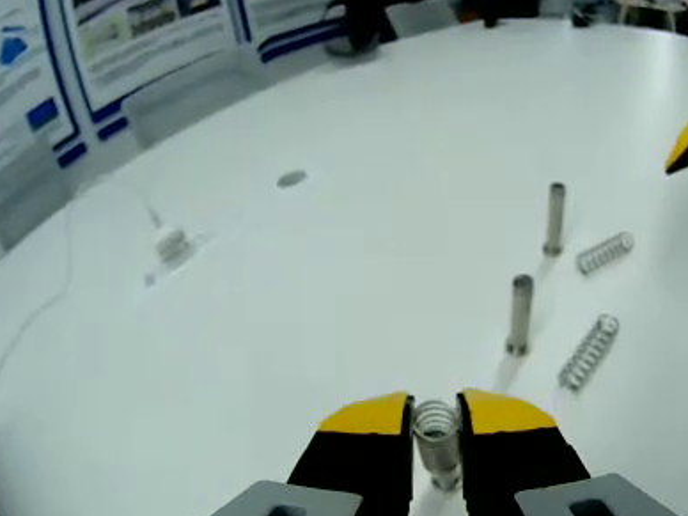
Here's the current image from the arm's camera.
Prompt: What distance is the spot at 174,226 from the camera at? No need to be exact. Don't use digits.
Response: Thirty-six centimetres

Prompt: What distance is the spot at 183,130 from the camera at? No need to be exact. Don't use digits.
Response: Eighty-eight centimetres

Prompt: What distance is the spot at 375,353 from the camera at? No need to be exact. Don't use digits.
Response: Twenty-four centimetres

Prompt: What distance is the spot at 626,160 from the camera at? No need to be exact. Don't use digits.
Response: Thirty-two centimetres

